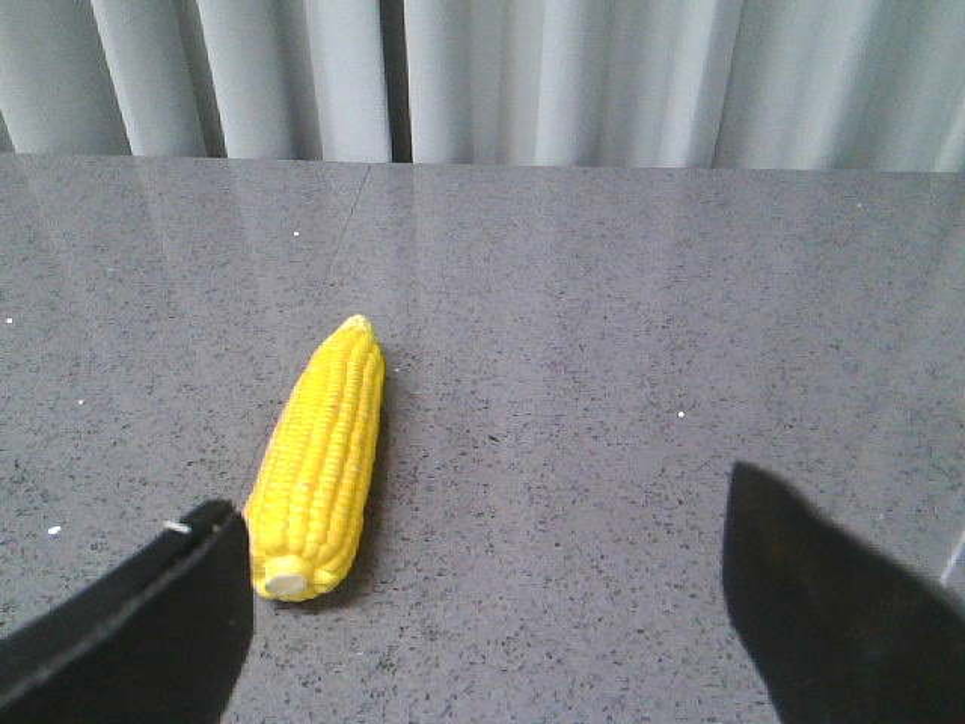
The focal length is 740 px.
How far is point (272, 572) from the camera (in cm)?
29.1
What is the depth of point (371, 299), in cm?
50.2
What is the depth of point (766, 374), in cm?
43.9
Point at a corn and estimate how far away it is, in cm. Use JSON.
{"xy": [303, 512], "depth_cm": 29.5}
